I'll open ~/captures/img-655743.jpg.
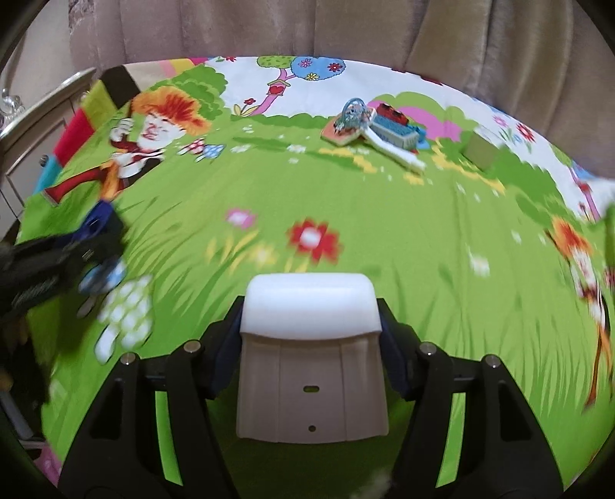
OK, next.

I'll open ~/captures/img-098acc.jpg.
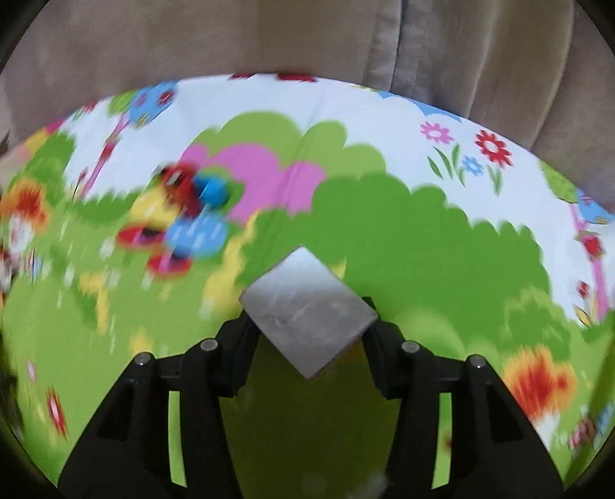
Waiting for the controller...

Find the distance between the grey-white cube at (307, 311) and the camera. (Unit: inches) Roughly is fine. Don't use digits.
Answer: three inches
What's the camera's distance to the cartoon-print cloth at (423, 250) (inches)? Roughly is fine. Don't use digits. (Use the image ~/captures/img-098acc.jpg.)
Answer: six inches
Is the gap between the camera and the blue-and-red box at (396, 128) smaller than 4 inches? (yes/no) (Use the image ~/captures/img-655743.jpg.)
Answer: no
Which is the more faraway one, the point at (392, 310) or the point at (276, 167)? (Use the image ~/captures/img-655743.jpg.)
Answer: the point at (276, 167)
